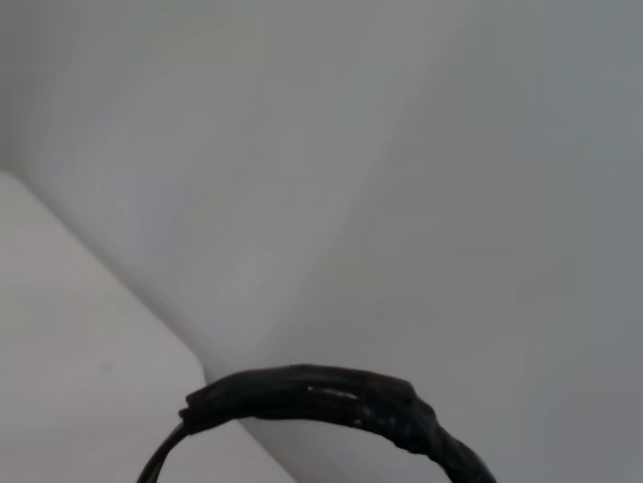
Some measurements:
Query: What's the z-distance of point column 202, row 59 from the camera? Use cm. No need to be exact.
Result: 61 centimeters
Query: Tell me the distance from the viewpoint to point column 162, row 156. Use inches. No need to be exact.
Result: 25 inches
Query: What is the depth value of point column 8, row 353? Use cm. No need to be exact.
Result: 46 centimeters
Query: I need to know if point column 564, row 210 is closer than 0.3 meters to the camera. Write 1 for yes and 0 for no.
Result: 0
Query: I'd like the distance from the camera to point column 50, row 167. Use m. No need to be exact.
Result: 0.75 meters
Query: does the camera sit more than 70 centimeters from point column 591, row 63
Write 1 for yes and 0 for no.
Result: 0
